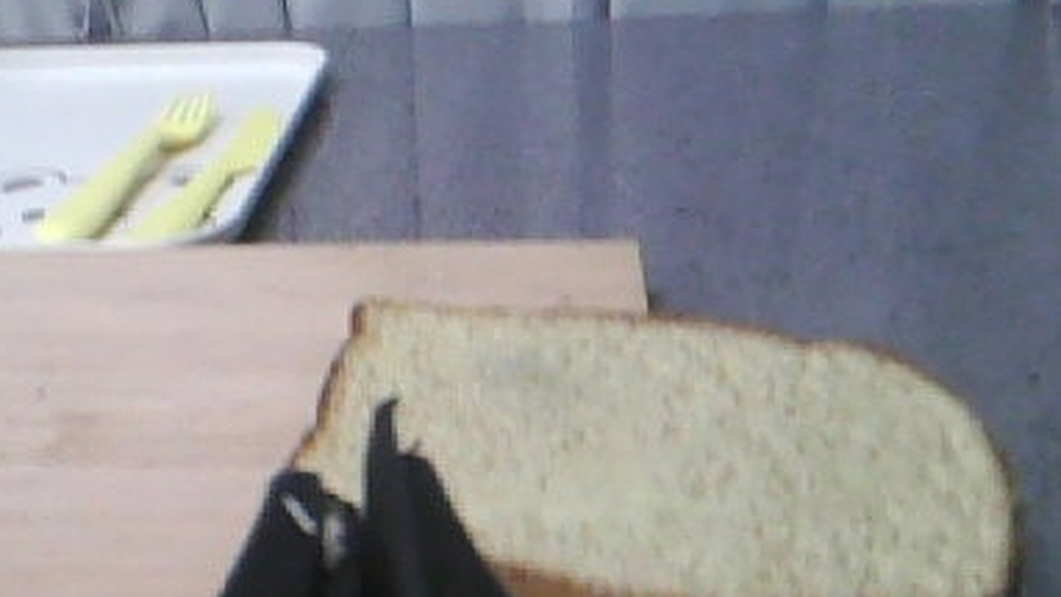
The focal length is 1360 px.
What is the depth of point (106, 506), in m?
0.307
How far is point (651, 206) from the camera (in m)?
0.501
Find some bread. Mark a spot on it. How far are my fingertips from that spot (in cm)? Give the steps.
Where the fingertips would meet: at (365, 570), depth ≈ 11.7 cm
Bread: at (731, 517), depth ≈ 26.1 cm
Ahead = object depth - fingertip depth = 26.1 - 11.7 = 14.4 cm
Right of the fingertips ≈ 7.3 cm
Down from the fingertips ≈ 2.9 cm
Straight-line distance = sqrt(ahead^2 + right^2 + down^2) = sqrt(14.4^2 + 7.3^2 + 2.9^2) = 16.4 cm
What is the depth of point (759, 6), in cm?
75.7
